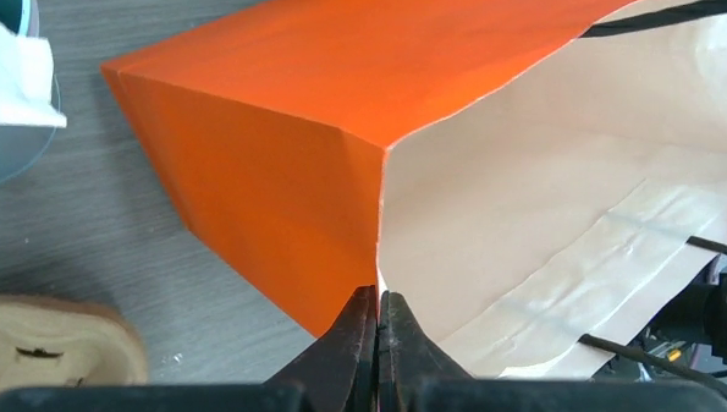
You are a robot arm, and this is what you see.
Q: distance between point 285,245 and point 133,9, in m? Roughly 0.249 meters in a straight line.
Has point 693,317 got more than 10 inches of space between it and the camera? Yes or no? yes
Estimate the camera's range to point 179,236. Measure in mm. It's roughly 352 millimeters from the lens.
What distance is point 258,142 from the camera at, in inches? Maybe 6.3 inches.
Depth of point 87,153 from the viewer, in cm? Estimated at 33.2 centimeters.
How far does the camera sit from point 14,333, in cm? About 25.0 centimeters from the camera.
